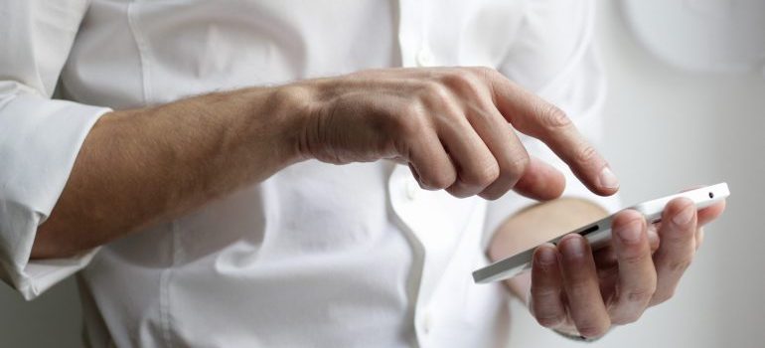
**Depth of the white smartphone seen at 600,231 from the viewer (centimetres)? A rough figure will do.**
Depth: 77 centimetres.

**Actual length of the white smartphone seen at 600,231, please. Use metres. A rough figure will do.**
Probably 0.14 metres.

